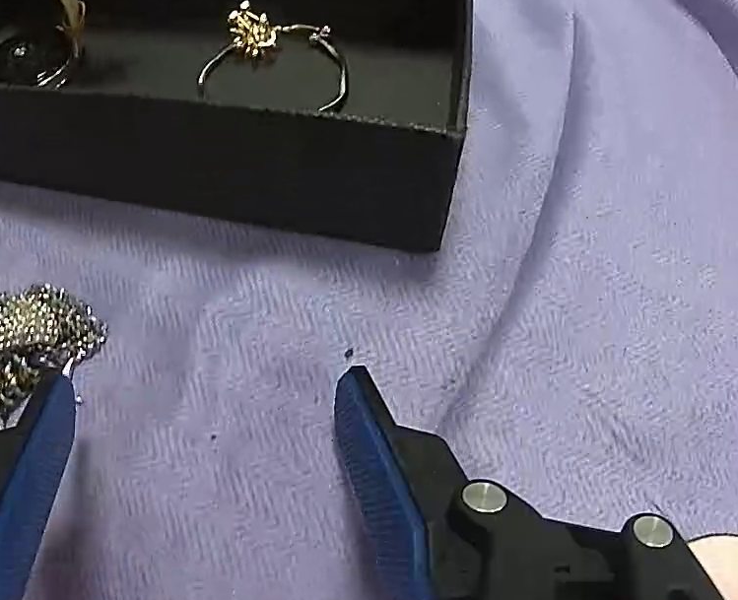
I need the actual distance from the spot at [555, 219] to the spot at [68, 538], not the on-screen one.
14.0cm
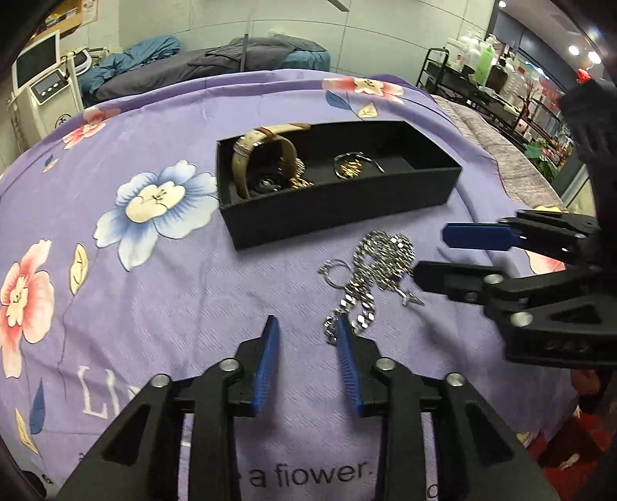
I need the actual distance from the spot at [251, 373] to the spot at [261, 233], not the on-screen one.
9.5cm
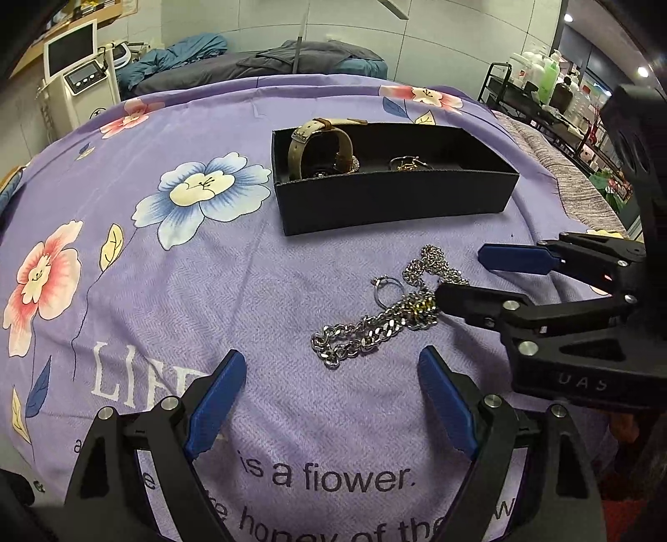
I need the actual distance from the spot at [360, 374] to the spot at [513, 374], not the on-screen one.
6.9cm
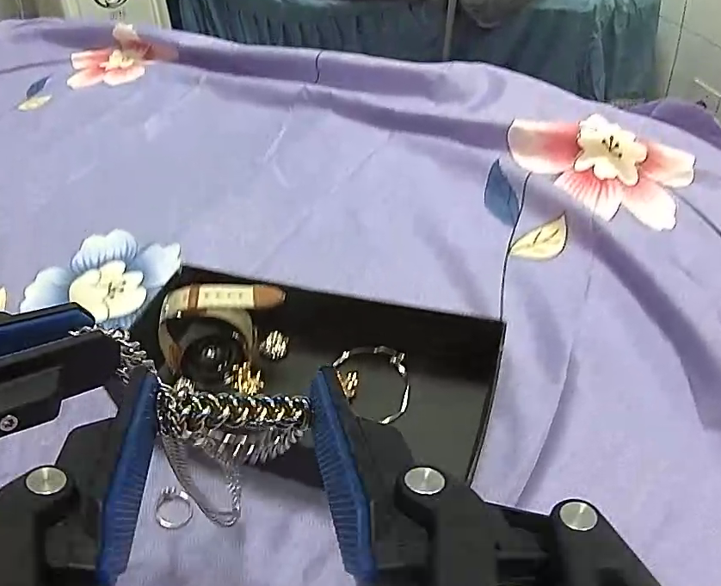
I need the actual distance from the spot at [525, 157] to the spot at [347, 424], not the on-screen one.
35.9cm
